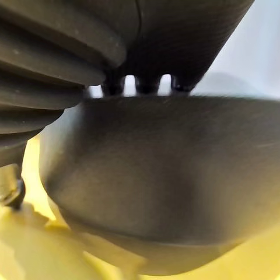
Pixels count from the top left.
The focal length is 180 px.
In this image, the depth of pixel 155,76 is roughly 3 inches.
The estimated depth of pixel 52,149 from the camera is 3 inches.
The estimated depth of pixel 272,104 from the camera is 2 inches.
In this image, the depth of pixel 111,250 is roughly 3 inches.
